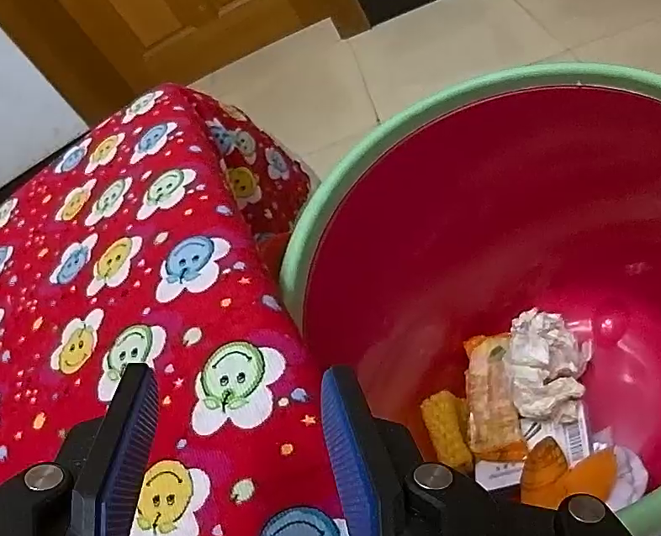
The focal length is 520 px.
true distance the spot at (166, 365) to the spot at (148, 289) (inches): 1.9
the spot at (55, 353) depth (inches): 9.5
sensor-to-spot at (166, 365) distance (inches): 8.0
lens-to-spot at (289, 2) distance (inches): 61.0
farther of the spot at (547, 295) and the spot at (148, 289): spot at (547, 295)
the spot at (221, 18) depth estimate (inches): 61.6
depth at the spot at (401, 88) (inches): 48.2
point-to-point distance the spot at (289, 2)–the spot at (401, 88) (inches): 24.2
